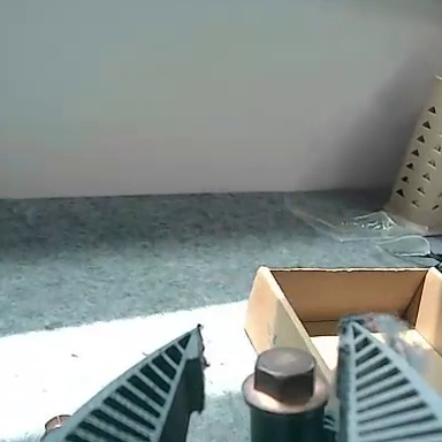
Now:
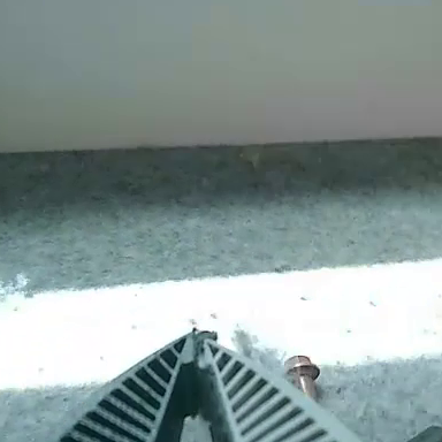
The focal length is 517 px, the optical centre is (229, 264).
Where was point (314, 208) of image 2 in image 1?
[92, 262]
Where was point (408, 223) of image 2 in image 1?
[182, 274]
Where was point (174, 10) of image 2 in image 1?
out of view
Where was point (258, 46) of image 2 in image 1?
[26, 100]
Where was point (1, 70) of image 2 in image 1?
out of view
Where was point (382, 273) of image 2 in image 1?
[157, 323]
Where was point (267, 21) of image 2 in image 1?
[34, 76]
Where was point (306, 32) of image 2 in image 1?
[76, 90]
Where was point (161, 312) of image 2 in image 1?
out of view
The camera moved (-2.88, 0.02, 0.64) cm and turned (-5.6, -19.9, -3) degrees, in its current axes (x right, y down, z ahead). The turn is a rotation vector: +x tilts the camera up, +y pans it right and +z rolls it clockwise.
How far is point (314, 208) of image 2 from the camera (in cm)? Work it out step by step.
Match in image 1: (92, 262)
Lens distortion: small
Corrected for the turn = (92, 262) rotated by (5.6, 19.9, 3) degrees = (276, 209)
Parallax in x = 276 - 314 = -38 px
Pixels from centre = 276 - 229 = 47 px
Depth = (focal length * move right - pixels from centre * move ahead) / parallax = (517 * (-2.88) - 47 * 0.64) / (-38) = (-1488.96 - 30.08) / (-38) = -1519.04 / (-38) = 40.0 cm
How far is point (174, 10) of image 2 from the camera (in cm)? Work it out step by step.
Match in image 1: out of view, so can't triangulate
Depth by eye ≈ 39.3 cm
